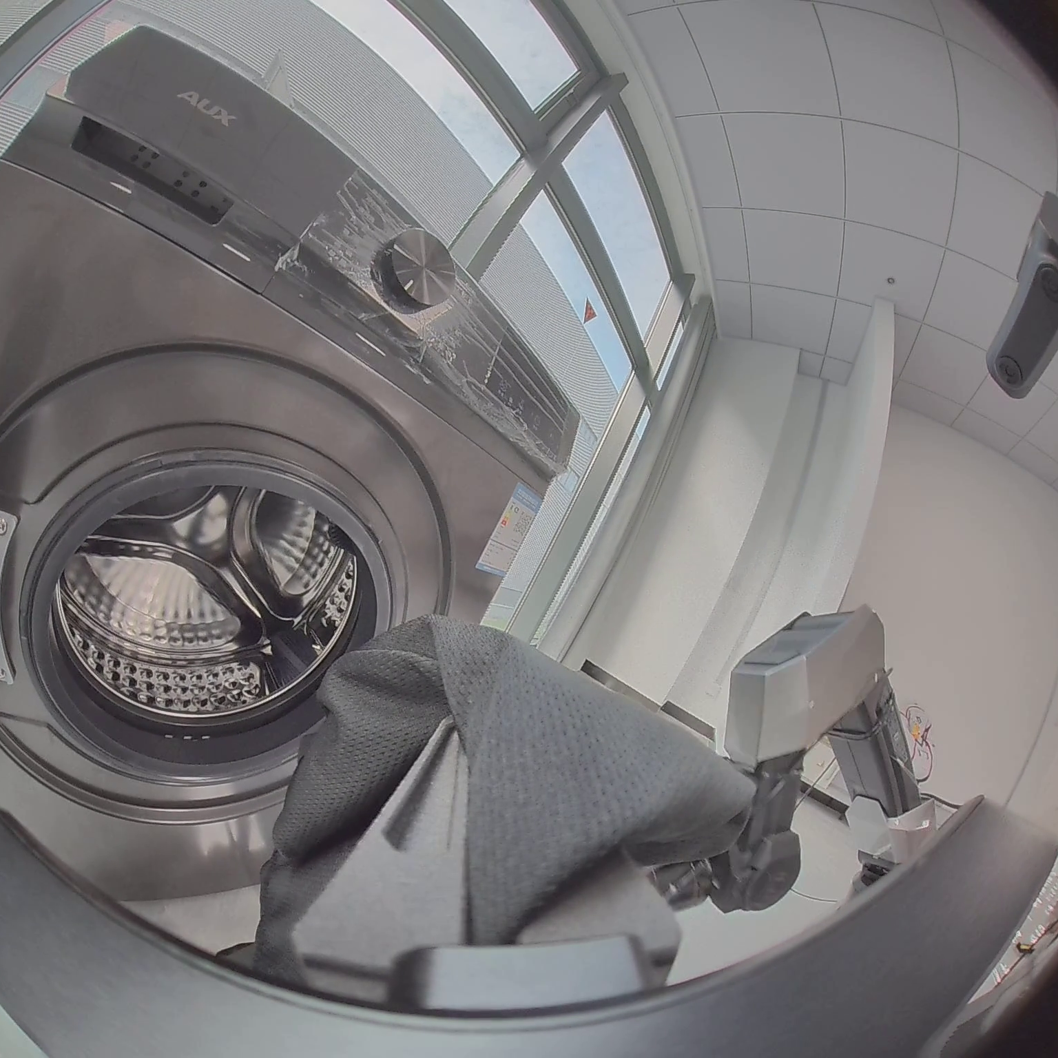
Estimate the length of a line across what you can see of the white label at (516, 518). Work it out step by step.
Real span ≈ 11.1 cm
Endpoints: (490, 572), (531, 489)
Apparent span = √((531 − 490)² + (572 − 489)²) = 93 px
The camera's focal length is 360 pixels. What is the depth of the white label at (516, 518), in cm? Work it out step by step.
Depth = focal length × real span / apparent span = 360 × 11.1 / 93 = 43.0 cm
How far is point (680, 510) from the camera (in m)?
2.281
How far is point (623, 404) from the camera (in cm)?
216.6
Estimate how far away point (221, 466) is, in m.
0.199
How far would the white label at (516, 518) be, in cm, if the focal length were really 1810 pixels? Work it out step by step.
Depth = focal length × real span / apparent span = 1810 × 11.1 / 93 = 216.0 cm
